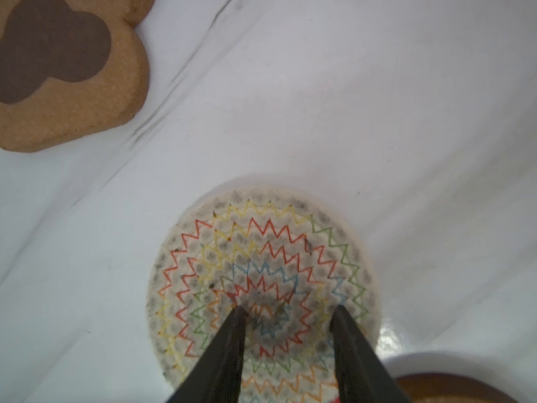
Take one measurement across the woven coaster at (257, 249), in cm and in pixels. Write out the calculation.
Real span ≈ 10.8 cm
Edges: (147, 296), (378, 293)
Span in pixels = √((378 − 147)² + (296 − 293)²) = 231 px
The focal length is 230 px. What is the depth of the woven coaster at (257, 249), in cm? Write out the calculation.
Distance = focal length × real span ÷ span in pixels = 230 × 10.8 ÷ 231 = 10.8 cm
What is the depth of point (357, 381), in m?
0.065
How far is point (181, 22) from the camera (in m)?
0.106
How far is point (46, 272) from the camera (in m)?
0.116
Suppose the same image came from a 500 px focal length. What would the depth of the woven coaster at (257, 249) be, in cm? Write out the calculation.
Distance = focal length × real span ÷ span in pixels = 500 × 10.8 ÷ 231 = 23.4 cm
